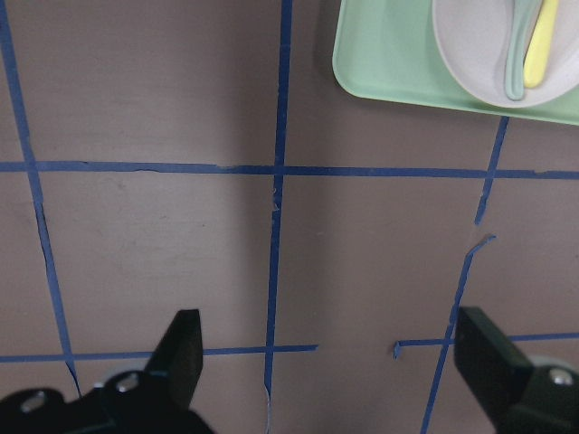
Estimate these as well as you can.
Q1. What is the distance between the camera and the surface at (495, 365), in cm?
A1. ~11.4 cm.

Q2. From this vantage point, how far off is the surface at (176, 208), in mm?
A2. ~442 mm.

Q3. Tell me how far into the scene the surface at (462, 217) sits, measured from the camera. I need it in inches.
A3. ~19.5 in.

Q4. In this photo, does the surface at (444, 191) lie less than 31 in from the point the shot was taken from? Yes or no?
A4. Yes.

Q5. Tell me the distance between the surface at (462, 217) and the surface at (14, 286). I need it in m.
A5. ~0.505 m.

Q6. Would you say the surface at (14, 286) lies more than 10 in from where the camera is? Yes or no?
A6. Yes.

